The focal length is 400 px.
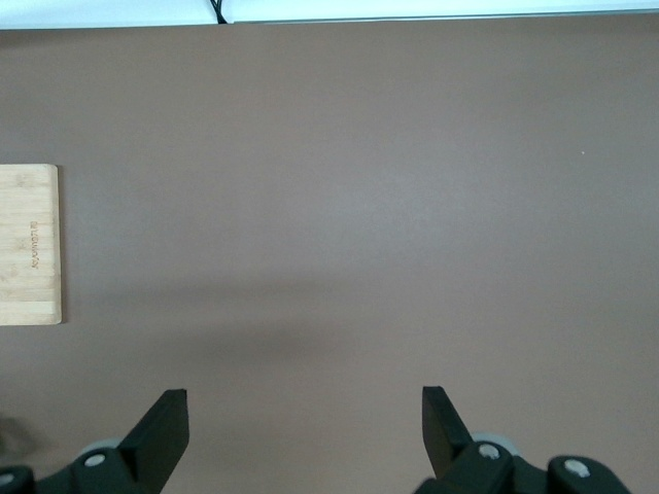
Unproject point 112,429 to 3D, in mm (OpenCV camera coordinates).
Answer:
(-338, 279, 608)

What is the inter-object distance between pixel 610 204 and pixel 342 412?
0.510 m

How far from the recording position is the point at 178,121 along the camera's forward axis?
59.2 centimetres

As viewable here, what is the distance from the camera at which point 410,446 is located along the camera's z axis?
23.85 inches

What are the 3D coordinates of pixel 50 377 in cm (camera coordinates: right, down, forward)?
(-43.1, 19.7, 60.5)

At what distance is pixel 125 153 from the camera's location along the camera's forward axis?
0.594 metres

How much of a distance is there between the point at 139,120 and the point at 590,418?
0.818 metres

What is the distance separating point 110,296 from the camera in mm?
601

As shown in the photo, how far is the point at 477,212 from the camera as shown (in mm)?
592

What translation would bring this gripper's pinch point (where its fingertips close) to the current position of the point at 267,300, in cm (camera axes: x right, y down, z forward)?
(-8.7, 1.7, 43.5)

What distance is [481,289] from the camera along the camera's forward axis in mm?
596

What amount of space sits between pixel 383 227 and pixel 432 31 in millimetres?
300

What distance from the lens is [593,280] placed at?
1.950 feet

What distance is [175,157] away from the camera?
1.948ft

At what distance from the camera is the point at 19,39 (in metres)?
0.590

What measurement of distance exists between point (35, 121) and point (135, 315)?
0.327 metres

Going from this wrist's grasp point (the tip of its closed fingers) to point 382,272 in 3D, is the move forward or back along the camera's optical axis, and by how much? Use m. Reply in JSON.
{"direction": "forward", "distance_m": 0.433}

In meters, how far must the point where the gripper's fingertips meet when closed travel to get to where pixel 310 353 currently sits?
0.449

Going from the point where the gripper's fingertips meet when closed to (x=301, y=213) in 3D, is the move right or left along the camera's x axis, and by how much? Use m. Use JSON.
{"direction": "left", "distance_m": 0.035}

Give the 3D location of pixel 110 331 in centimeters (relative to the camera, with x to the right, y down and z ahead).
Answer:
(-33.7, 12.7, 60.3)

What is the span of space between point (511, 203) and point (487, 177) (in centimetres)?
5.2

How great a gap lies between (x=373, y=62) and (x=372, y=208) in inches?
8.51
